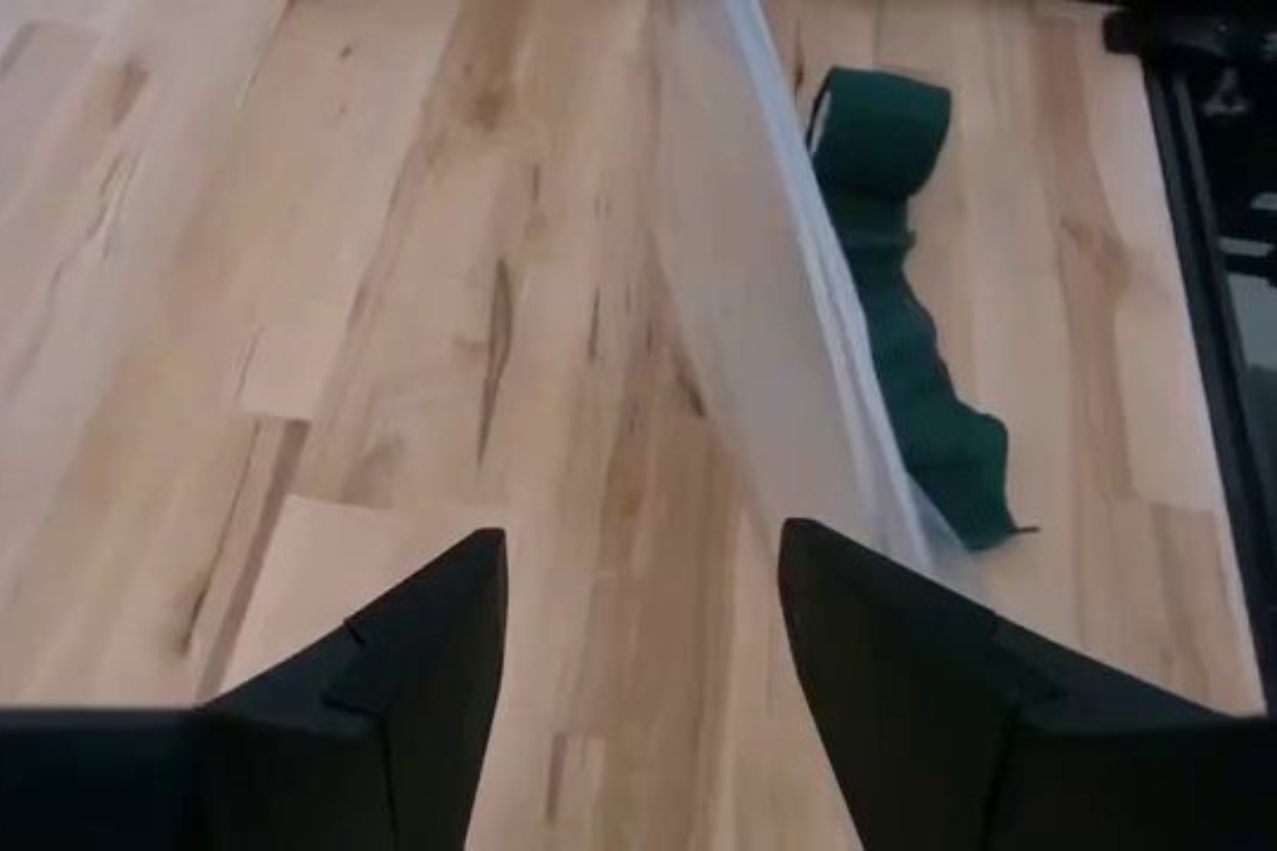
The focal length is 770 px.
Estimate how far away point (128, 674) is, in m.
0.26
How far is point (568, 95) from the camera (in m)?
0.38
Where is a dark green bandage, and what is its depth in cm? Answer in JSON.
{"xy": [902, 310], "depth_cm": 32.8}
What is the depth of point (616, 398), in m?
0.31
